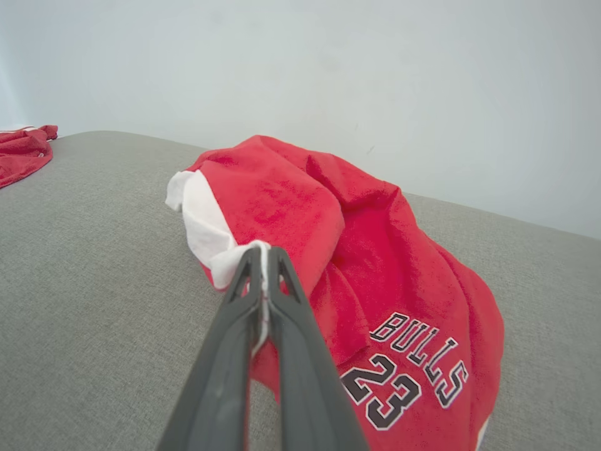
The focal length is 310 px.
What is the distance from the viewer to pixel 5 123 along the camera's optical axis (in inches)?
36.05

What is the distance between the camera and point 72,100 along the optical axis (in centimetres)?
79.3

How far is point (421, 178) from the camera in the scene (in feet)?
1.840

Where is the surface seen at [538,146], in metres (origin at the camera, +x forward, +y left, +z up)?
(0.475, -0.351, 0.117)

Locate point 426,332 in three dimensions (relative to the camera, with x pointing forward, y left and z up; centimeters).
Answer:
(18.8, -7.4, -6.3)

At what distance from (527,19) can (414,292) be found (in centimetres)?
43.6

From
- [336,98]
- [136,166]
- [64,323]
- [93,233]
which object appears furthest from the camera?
[336,98]

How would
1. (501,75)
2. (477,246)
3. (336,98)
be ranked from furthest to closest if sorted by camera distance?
(336,98) → (501,75) → (477,246)

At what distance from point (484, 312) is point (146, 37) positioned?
0.762 m

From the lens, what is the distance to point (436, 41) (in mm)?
456

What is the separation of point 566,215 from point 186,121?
0.734 meters

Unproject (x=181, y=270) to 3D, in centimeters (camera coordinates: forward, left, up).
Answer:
(25.1, 9.9, -3.8)

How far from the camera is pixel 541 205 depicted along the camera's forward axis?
511mm

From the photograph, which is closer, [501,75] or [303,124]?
[501,75]

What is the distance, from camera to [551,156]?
1.558ft

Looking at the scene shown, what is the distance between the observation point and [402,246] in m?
0.226

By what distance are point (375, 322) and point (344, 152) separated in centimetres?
43.1

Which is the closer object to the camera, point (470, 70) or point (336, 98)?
point (470, 70)

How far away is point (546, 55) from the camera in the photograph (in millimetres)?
421

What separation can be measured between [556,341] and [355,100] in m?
0.436

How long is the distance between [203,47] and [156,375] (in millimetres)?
609

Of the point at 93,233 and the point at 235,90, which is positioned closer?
the point at 93,233

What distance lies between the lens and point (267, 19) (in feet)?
1.712
